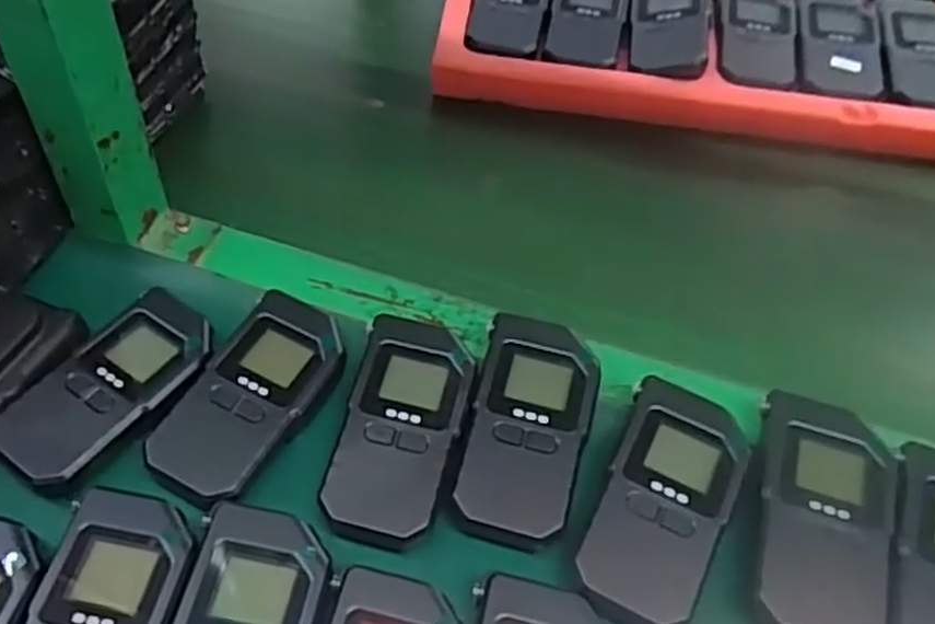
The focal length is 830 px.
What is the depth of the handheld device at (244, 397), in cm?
42.0
